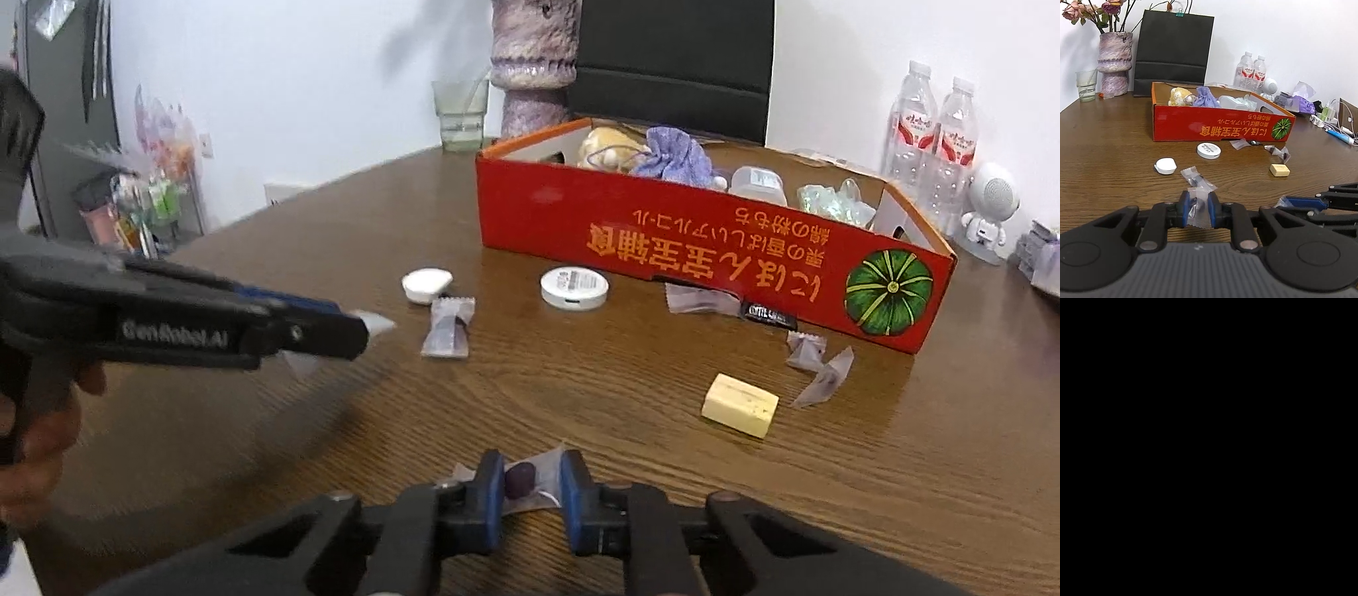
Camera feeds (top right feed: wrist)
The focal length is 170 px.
The red cardboard box at [1224, 125] closer than the black paper bag at [1173, 52]? True or false? -> True
Let me know the depth of the purple vase at [1115, 62]. -> 46.4 centimeters
I want to know how far point [1171, 235] is from the camera. -> 15.6 centimeters
Could you estimate how far the wooden table at [1086, 172] is from the camera? -> 20.2 centimeters
